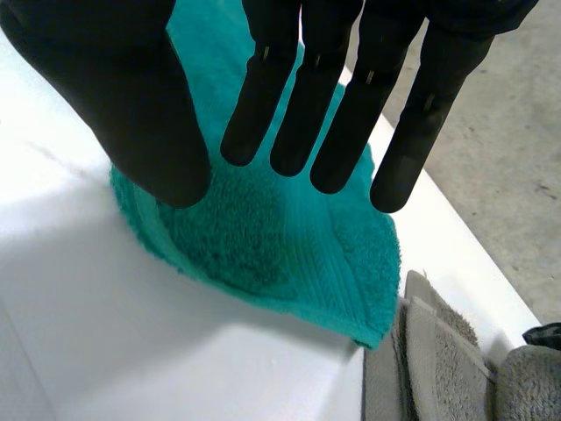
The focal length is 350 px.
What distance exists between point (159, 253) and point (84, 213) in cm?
3.3

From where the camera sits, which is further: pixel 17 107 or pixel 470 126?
pixel 470 126

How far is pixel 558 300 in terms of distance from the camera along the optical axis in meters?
0.452

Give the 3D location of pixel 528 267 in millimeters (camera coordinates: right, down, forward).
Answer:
(342, 81, 466)

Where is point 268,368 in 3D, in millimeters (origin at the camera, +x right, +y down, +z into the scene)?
(-4, 71, 151)

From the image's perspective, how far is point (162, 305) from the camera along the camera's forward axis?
0.443 ft

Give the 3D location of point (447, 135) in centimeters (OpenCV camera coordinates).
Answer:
(24.7, -10.5, 50.0)

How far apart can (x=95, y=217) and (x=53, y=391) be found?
6.1 centimetres

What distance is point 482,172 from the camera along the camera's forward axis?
479mm

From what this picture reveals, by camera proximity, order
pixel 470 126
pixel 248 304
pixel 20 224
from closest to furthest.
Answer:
1. pixel 20 224
2. pixel 248 304
3. pixel 470 126

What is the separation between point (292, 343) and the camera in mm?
167

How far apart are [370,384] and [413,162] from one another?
0.124m

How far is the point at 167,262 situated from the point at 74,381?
0.178 ft

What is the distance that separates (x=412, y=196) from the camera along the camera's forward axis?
0.415 meters

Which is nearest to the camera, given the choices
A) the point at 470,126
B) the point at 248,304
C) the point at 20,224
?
the point at 20,224

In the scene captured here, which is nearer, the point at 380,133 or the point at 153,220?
the point at 153,220

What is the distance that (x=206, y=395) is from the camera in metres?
0.128

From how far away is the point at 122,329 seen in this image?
121 millimetres

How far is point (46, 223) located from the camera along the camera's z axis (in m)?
0.122

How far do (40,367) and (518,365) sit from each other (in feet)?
0.801

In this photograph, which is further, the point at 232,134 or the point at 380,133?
the point at 380,133

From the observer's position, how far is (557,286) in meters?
0.451

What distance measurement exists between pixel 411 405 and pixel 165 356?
0.129m
